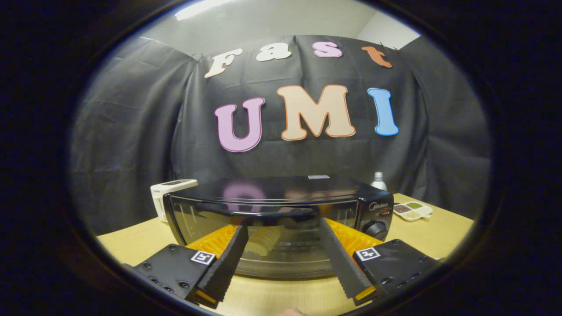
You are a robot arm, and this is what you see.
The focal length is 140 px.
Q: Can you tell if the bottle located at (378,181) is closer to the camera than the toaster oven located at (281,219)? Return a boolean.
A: False
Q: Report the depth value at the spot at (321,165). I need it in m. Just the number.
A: 0.624
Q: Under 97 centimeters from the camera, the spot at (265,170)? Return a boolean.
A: True
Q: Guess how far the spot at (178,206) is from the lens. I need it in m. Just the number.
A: 0.162
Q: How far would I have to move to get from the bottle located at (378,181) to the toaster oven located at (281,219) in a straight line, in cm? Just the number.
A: 38.7
